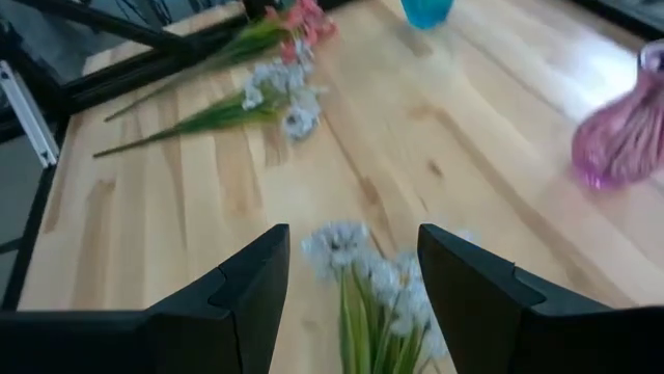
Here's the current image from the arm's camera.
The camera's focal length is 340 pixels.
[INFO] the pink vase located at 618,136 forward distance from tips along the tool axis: 14.0 cm.
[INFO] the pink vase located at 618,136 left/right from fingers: Right: 19.6 cm.
